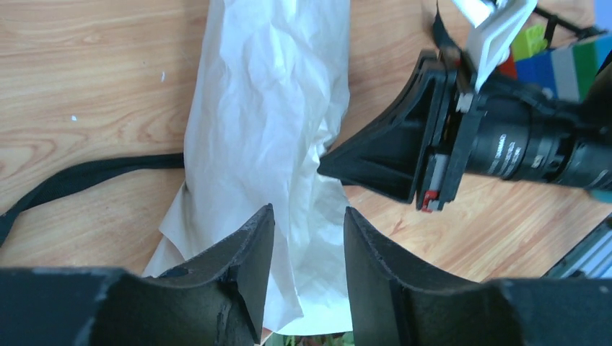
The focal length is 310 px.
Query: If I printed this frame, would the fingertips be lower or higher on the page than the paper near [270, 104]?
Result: The fingertips are lower in the frame.
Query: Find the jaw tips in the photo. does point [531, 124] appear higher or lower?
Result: In the photo, point [531, 124] appears higher than the jaw tips.
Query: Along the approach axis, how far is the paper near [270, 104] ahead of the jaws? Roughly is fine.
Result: About 8 cm along the axis.
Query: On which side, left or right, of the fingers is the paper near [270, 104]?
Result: Left, no doubt.
